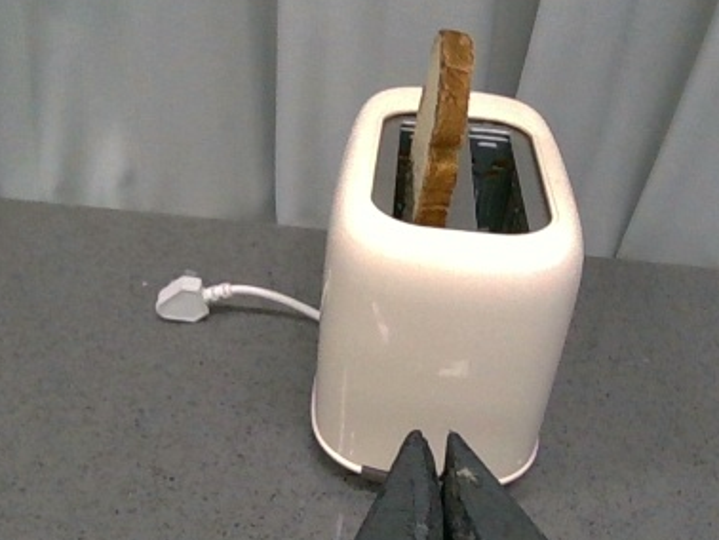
When pixel (164,23) and pixel (18,191) are compared by distance to the camera, the closer is pixel (164,23).
Pixel (622,419) appears at a camera distance of 0.50 m.
From the viewpoint of this photo, pixel (368,115) is 0.48 m away.
In camera coordinates, pixel (387,489) has a depth of 0.08 m.
Along the optical axis, pixel (96,101) is offset behind pixel (529,236) by 0.30 m.
